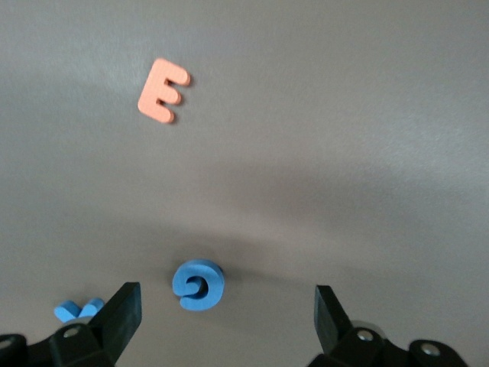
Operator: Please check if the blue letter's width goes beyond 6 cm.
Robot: No.
